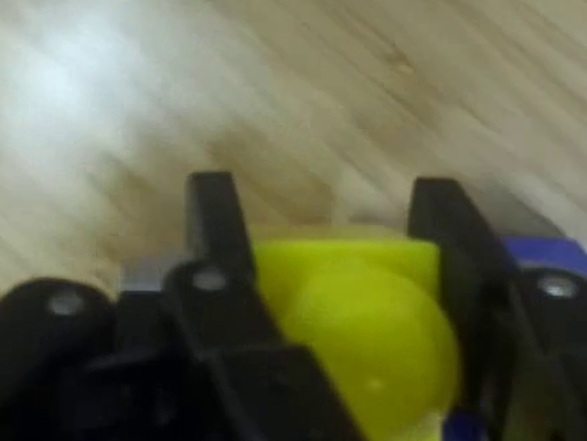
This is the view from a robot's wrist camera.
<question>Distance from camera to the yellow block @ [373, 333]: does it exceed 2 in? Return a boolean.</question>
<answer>true</answer>
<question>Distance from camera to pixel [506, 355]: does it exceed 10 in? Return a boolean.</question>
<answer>false</answer>
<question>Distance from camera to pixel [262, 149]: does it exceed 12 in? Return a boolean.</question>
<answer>false</answer>
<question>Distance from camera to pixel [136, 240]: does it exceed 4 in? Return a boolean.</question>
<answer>true</answer>
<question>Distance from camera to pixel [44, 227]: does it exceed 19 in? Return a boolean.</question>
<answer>false</answer>
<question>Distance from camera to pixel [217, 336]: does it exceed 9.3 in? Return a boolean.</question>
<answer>false</answer>
